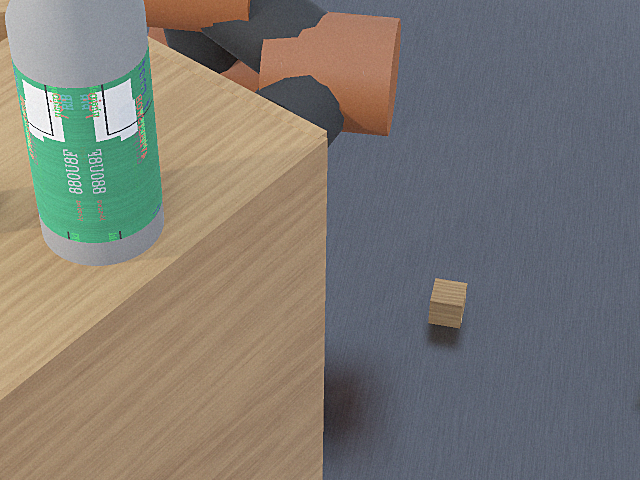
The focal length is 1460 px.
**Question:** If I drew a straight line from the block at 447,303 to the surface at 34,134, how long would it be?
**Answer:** 0.75 meters

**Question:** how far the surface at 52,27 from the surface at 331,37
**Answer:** 0.64 meters

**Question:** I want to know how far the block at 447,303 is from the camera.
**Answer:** 1.34 meters

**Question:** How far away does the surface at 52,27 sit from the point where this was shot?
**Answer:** 0.59 meters

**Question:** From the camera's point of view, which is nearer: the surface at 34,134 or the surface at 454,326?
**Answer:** the surface at 34,134

